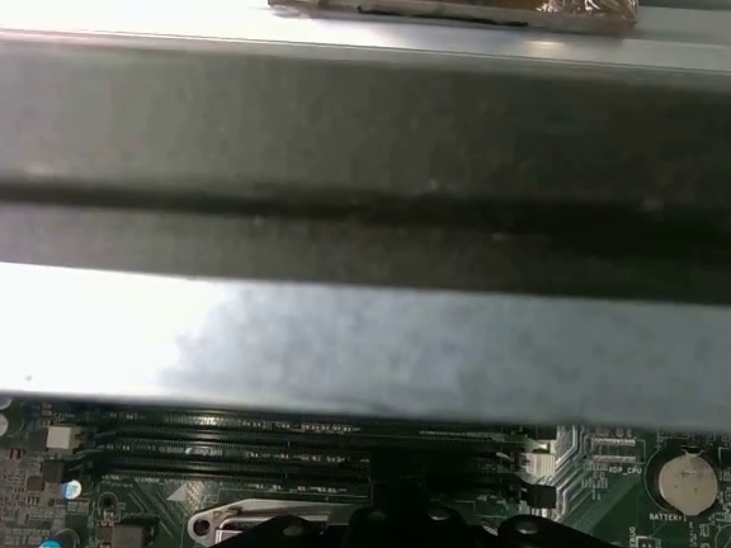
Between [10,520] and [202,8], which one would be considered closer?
[10,520]

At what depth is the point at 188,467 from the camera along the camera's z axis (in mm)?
165

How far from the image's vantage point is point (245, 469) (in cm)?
16.5

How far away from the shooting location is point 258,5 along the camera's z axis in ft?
0.725

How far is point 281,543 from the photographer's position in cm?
9.7

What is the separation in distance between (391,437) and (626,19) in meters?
0.199

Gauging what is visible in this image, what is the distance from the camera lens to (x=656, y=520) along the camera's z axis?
166mm

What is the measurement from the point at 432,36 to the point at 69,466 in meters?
0.214

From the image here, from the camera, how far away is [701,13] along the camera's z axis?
22.7 centimetres

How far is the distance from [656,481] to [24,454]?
0.211 m

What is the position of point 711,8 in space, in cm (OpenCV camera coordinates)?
(15.6, -12.0, 22.8)

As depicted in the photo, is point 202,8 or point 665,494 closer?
point 665,494

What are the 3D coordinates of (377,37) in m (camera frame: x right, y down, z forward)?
(0.005, -0.102, 0.220)

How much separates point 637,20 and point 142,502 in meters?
0.278

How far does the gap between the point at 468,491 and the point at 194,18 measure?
0.719 feet

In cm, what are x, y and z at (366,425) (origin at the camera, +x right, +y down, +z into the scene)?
(0.0, 5.1, 16.7)

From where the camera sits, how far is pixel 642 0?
22.8 cm

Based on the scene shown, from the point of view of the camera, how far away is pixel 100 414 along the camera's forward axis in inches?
6.29

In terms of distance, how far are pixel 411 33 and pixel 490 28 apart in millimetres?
35

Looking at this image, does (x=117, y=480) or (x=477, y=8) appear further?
(x=477, y=8)

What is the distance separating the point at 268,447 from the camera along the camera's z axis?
16.6 cm
